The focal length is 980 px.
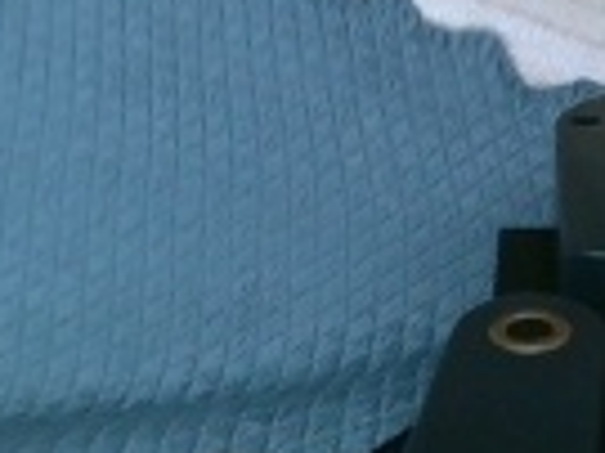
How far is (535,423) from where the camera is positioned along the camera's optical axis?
0.196 feet

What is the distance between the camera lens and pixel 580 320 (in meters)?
0.069

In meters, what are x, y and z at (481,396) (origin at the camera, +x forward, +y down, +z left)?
(0.063, 0.011, -0.012)

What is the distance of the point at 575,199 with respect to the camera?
0.079m

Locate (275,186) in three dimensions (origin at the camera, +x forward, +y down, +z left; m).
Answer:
(0.102, -0.004, 0.002)

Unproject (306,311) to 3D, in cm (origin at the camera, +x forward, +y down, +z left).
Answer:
(9.6, 0.8, -0.1)

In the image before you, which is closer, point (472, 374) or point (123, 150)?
point (472, 374)

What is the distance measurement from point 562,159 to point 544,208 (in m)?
0.010

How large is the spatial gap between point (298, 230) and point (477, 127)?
2.1cm

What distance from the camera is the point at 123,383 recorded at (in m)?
0.098

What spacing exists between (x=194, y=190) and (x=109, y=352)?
0.017 m

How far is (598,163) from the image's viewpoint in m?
0.084

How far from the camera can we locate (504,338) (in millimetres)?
69

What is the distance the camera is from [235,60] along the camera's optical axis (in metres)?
0.108

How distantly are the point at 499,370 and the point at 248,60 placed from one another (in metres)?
0.054

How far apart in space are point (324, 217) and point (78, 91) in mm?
31

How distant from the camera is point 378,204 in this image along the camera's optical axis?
99 millimetres

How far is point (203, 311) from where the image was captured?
99 mm
